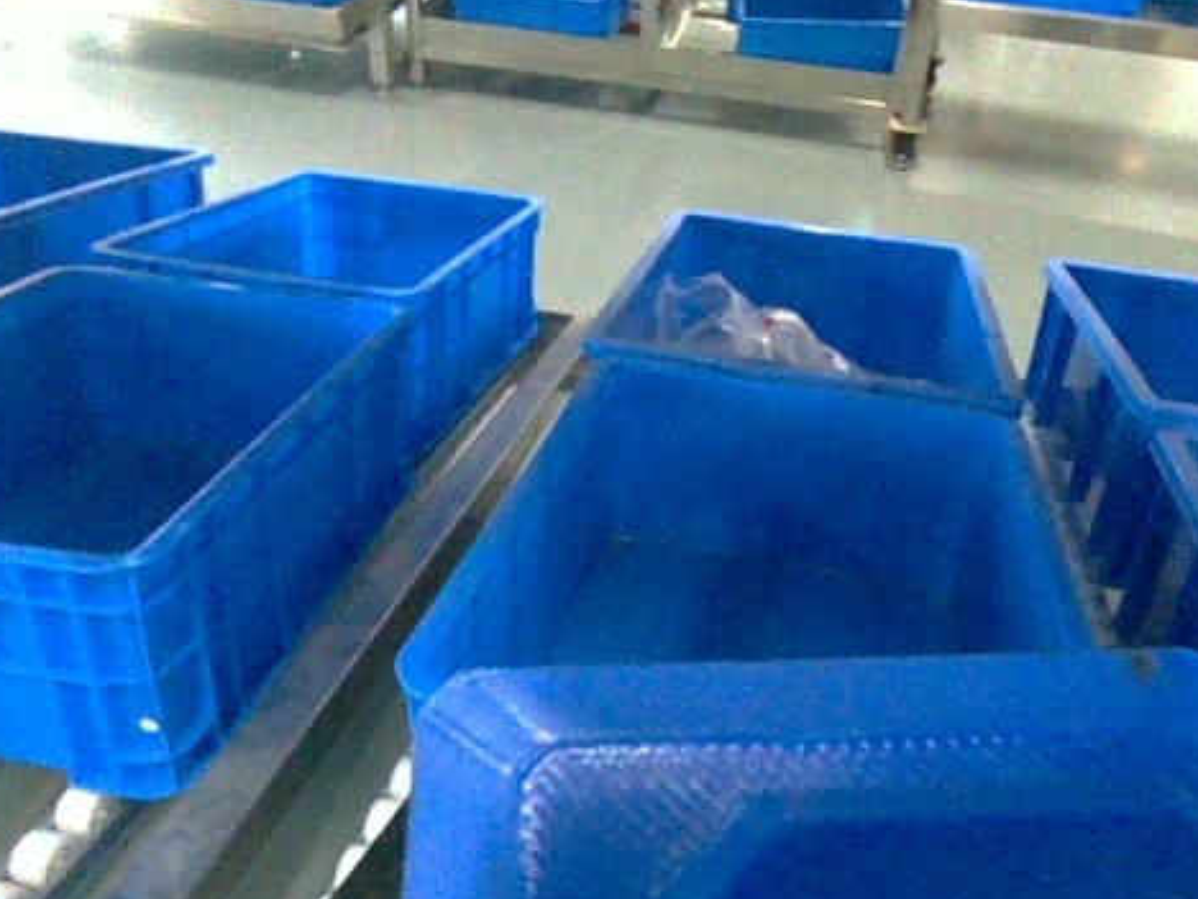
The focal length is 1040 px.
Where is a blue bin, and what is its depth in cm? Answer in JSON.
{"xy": [915, 295], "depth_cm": 118.8}
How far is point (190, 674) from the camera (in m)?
0.576
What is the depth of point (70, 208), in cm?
107.3
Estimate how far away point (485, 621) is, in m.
0.539
